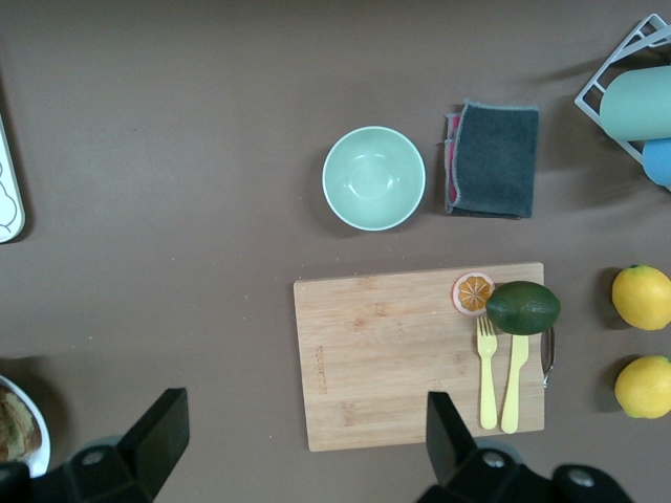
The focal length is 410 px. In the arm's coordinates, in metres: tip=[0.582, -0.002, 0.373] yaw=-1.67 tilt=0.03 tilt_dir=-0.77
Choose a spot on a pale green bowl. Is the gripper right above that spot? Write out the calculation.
Pale green bowl: pixel (373, 177)
Spot straight below the gripper: (322, 271)
Offset right in the picture: about 0.067 m
Offset up in the picture: about 0.120 m
Picture right, in the arm's axes = (cos(yaw), sin(yaw)) = (cos(-1.67), sin(-1.67)) = (-0.099, -0.995)
Picture up, in the arm's axes = (-sin(yaw), cos(yaw)) = (0.995, -0.099)
Move = offset right * picture right + offset up * picture up = 0.067 * (-0.099, -0.995) + 0.120 * (0.995, -0.099) = (0.113, -0.079) m
Goal = tip + move = (0.582, -0.002) + (0.113, -0.079) = (0.695, -0.081) m
Distance to move = sqrt(0.113^2 + (-0.079)^2) = 0.138 m
Lined up (within 0.02 m)? 0.138 >= 0.02, so no
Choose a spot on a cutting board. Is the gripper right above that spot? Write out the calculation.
Cutting board: pixel (385, 340)
Spot straight below the gripper: (322, 271)
Offset right in the picture: about 0.081 m
Offset up in the picture: about -0.091 m
Picture right, in the arm's axes = (cos(yaw), sin(yaw)) = (cos(-1.67), sin(-1.67)) = (-0.099, -0.995)
Picture up, in the arm's axes = (-sin(yaw), cos(yaw)) = (0.995, -0.099)
Move = offset right * picture right + offset up * picture up = 0.081 * (-0.099, -0.995) + (-0.091) * (0.995, -0.099) = (-0.099, -0.072) m
Goal = tip + move = (0.582, -0.002) + (-0.099, -0.072) = (0.483, -0.074) m
Distance to move = sqrt((-0.099)^2 + (-0.072)^2) = 0.122 m
Lined up (within 0.02 m)? 0.122 >= 0.02, so no
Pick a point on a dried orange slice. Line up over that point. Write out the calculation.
Dried orange slice: pixel (474, 287)
Spot straight below the gripper: (322, 271)
Offset right in the picture: about 0.196 m
Offset up in the picture: about -0.023 m
Picture right, in the arm's axes = (cos(yaw), sin(yaw)) = (cos(-1.67), sin(-1.67)) = (-0.099, -0.995)
Picture up, in the arm's axes = (-sin(yaw), cos(yaw)) = (0.995, -0.099)
Move = offset right * picture right + offset up * picture up = 0.196 * (-0.099, -0.995) + (-0.023) * (0.995, -0.099) = (-0.042, -0.193) m
Goal = tip + move = (0.582, -0.002) + (-0.042, -0.193) = (0.540, -0.195) m
Distance to move = sqrt((-0.042)^2 + (-0.193)^2) = 0.198 m
Lined up already (within 0.02 m)? 0.198 >= 0.02, so no
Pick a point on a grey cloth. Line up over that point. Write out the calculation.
Grey cloth: pixel (490, 149)
Spot straight below the gripper: (322, 271)
Offset right in the picture: about 0.213 m
Offset up in the picture: about 0.153 m
Picture right, in the arm's axes = (cos(yaw), sin(yaw)) = (cos(-1.67), sin(-1.67)) = (-0.099, -0.995)
Picture up, in the arm's axes = (-sin(yaw), cos(yaw)) = (0.995, -0.099)
Move = offset right * picture right + offset up * picture up = 0.213 * (-0.099, -0.995) + 0.153 * (0.995, -0.099) = (0.131, -0.227) m
Goal = tip + move = (0.582, -0.002) + (0.131, -0.227) = (0.713, -0.229) m
Distance to move = sqrt(0.131^2 + (-0.227)^2) = 0.262 m
Lined up already (within 0.02 m)? 0.262 >= 0.02, so no
